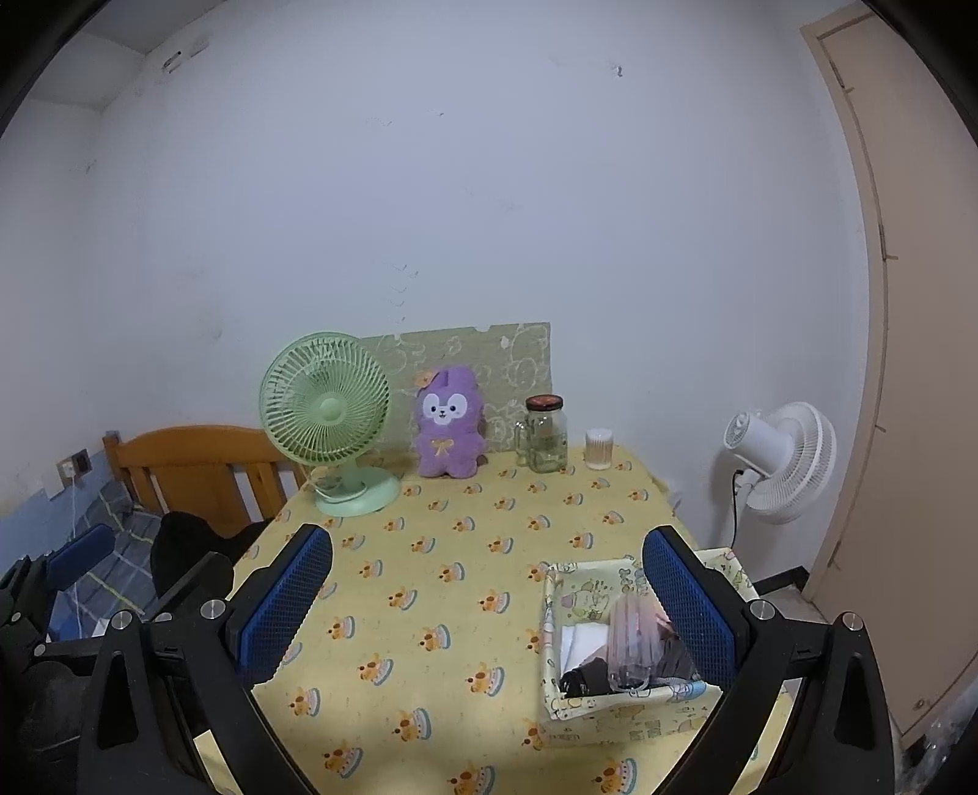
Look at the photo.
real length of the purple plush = 21.7 cm
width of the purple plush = 12.2 cm
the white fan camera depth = 62.8 cm
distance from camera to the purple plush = 72.2 cm
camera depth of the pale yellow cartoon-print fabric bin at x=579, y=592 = 33.7 cm
